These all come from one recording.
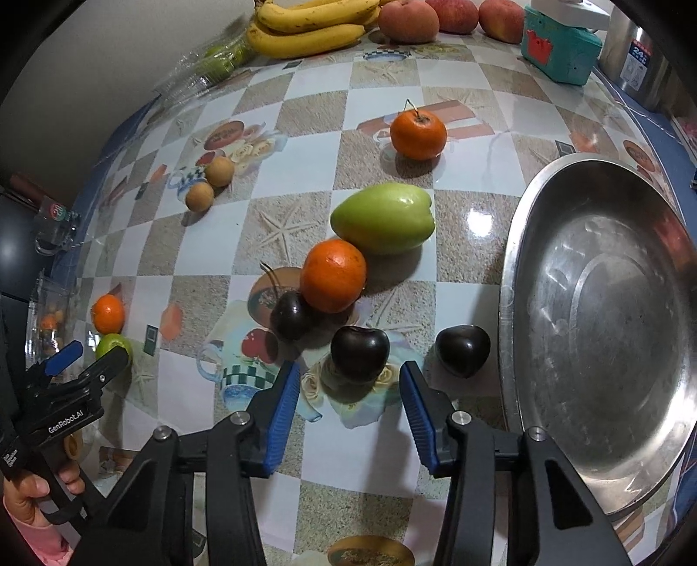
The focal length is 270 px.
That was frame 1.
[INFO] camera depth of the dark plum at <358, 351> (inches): 5
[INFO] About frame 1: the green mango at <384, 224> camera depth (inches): 5
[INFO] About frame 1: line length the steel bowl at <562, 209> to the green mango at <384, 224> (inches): 5
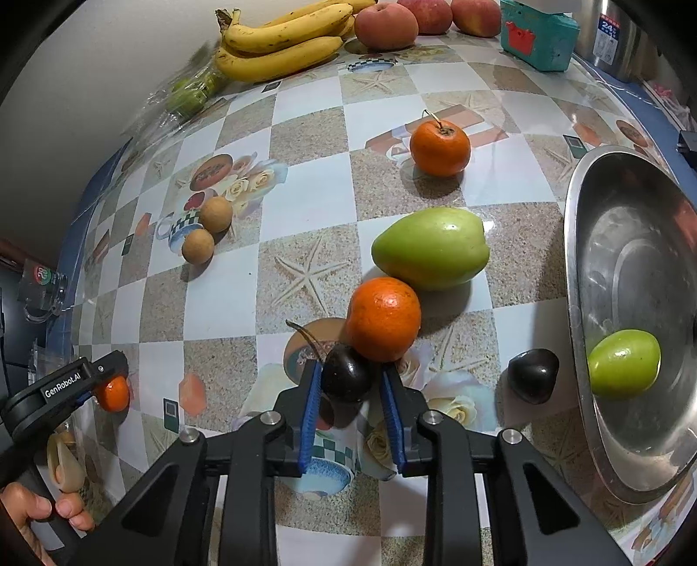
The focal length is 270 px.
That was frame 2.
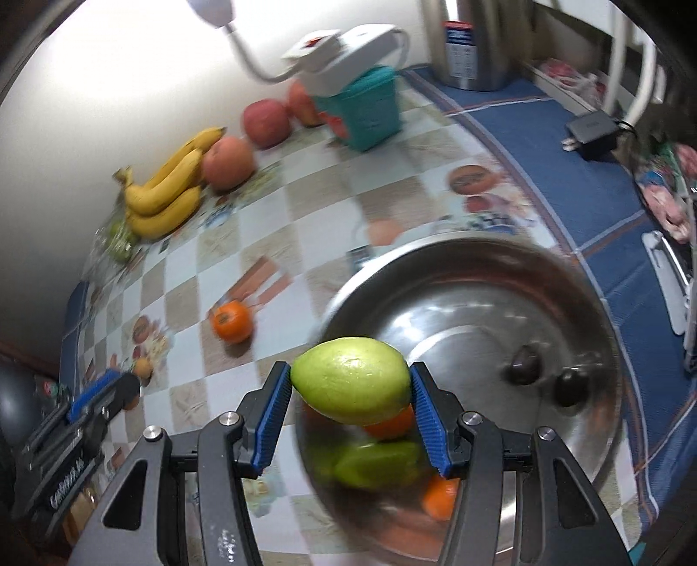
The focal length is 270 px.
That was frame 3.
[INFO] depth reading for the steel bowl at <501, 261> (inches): 7
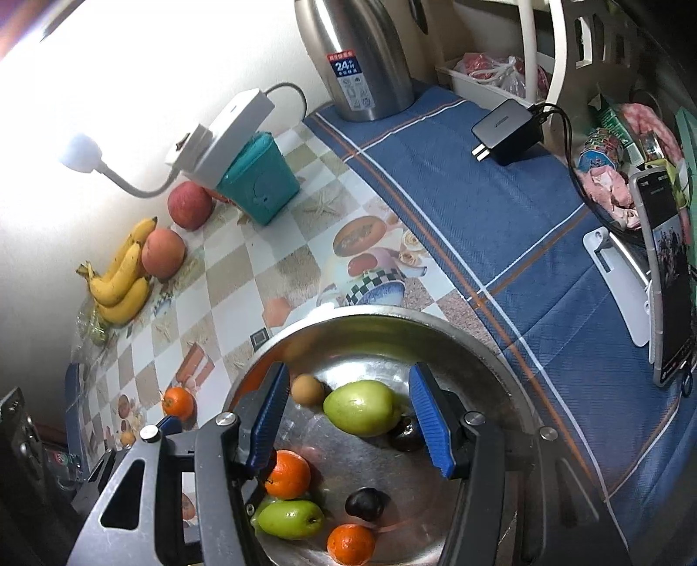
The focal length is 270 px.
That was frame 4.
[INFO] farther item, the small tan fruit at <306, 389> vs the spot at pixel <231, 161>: spot at pixel <231, 161>
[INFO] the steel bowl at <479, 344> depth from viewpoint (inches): 6
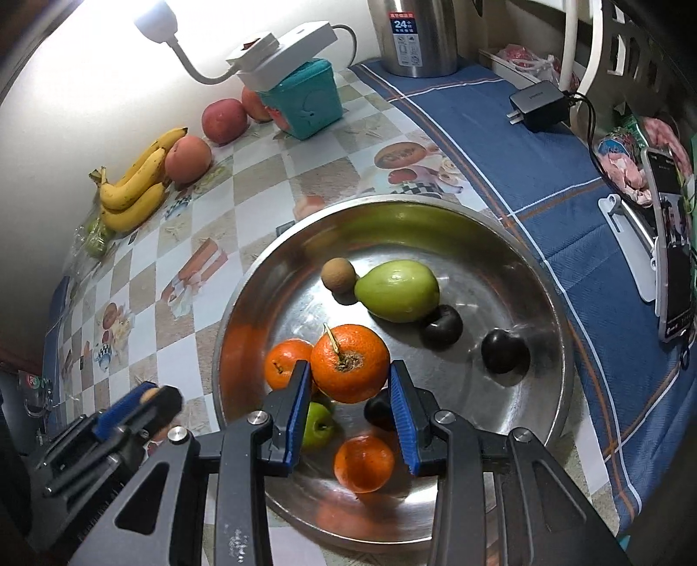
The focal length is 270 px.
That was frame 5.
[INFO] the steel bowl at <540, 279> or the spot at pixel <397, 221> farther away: spot at pixel <397, 221>
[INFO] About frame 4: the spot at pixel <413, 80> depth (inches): 13
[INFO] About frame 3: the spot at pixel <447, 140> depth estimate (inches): 10
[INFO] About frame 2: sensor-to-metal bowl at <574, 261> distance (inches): 3
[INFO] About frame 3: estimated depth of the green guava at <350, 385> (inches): 4
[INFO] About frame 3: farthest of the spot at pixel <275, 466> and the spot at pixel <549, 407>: spot at pixel <275, 466>
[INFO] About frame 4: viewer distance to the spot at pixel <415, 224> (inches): 9
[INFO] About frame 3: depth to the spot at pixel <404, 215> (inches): 9
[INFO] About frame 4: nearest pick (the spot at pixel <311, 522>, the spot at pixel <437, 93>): spot at pixel <311, 522>
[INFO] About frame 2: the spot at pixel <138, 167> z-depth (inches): 11
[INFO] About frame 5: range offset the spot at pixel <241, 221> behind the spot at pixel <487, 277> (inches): 3
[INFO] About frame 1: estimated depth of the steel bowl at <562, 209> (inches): 5
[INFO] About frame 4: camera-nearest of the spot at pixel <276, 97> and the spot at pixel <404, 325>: spot at pixel <404, 325>
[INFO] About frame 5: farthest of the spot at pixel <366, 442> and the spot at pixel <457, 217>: spot at pixel <457, 217>
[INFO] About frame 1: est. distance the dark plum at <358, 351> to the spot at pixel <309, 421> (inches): 2
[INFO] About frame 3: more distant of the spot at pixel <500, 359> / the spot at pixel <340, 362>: spot at pixel <500, 359>
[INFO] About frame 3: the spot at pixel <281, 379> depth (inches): 4
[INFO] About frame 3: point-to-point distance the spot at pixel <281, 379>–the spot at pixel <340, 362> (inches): 1
